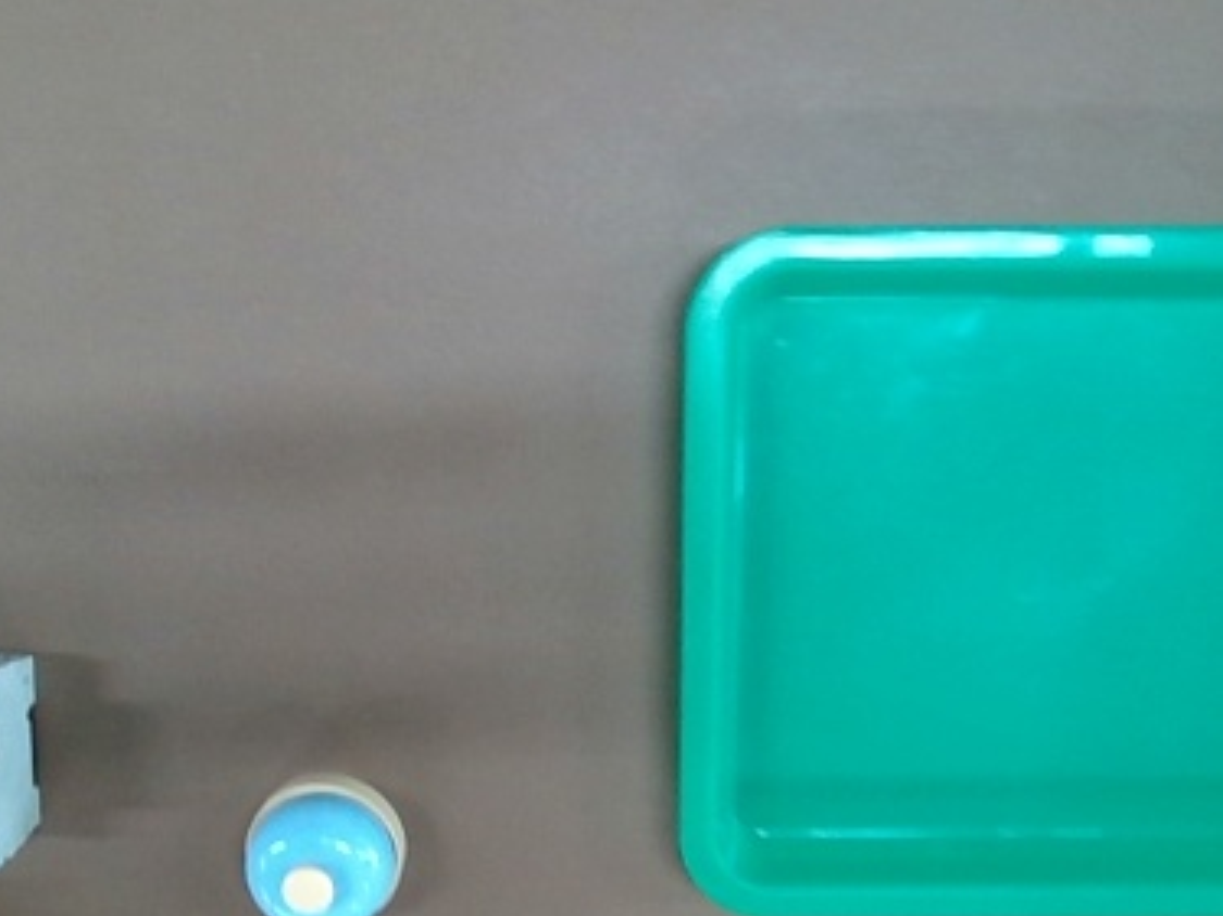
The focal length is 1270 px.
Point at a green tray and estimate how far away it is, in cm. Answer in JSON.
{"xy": [1136, 565], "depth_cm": 49.5}
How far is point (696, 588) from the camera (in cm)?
47.7
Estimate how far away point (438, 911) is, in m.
0.535
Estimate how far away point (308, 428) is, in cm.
48.6
